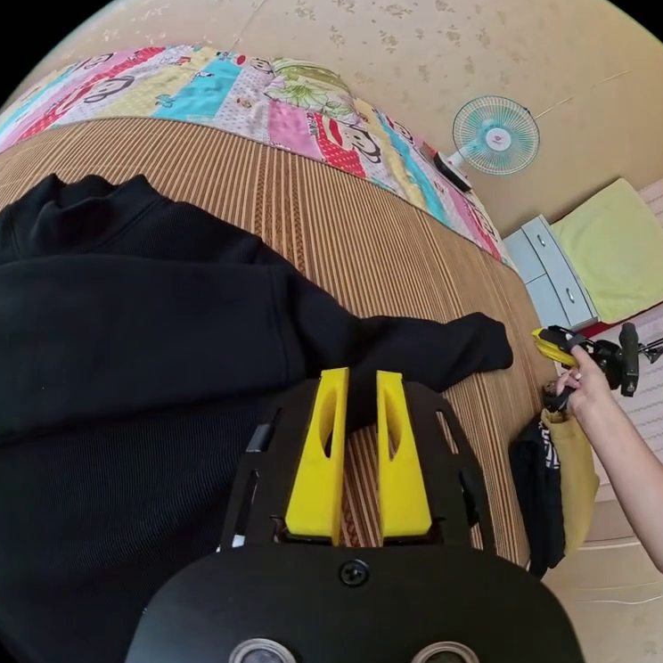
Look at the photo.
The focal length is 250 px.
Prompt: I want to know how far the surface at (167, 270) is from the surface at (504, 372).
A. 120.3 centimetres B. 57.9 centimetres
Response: B

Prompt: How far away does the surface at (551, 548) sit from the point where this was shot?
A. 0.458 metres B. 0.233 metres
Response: B

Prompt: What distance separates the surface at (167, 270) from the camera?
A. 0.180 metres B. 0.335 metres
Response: A

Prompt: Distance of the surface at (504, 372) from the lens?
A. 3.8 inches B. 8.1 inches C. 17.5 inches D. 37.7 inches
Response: C

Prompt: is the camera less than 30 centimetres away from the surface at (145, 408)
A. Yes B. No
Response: A

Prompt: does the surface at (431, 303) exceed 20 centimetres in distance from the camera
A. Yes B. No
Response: A

